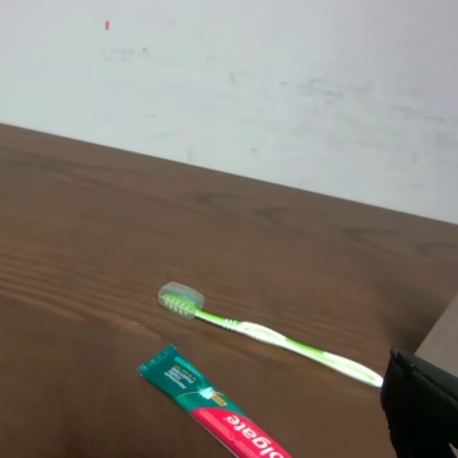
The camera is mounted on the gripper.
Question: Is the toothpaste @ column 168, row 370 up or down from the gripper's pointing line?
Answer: Down

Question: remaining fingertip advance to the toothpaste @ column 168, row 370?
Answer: Around 5.8 in

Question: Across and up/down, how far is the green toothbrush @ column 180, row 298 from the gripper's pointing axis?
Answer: Right: 0.1 in, down: 5.4 in

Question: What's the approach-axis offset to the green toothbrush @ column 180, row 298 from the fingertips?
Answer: Around 8.7 in

